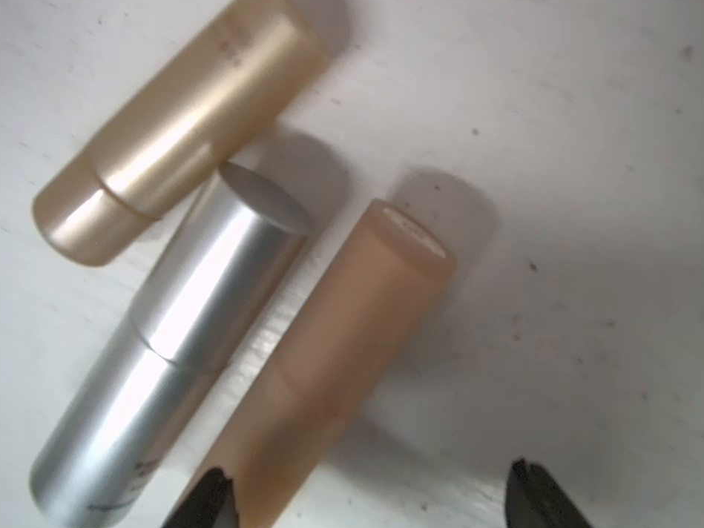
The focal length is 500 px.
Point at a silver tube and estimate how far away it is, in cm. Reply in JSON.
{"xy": [232, 249], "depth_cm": 9.2}
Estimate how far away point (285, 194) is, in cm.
10.7
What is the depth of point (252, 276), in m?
0.093
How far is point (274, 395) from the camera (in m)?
0.097
